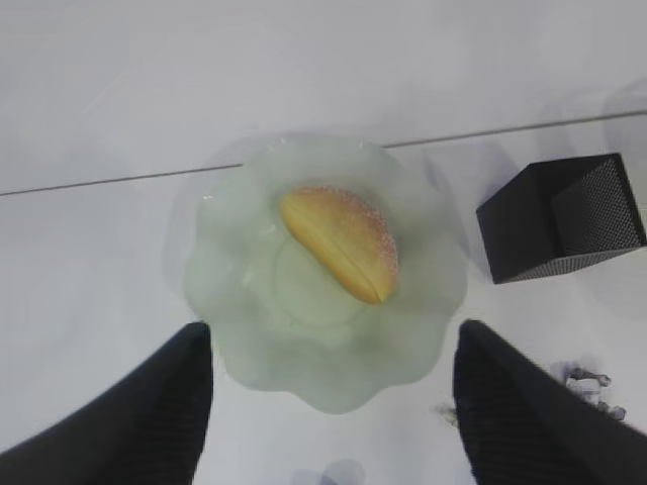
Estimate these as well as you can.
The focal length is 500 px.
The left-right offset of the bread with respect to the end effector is 1.4 centimetres right.
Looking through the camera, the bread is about 39.2 centimetres away.
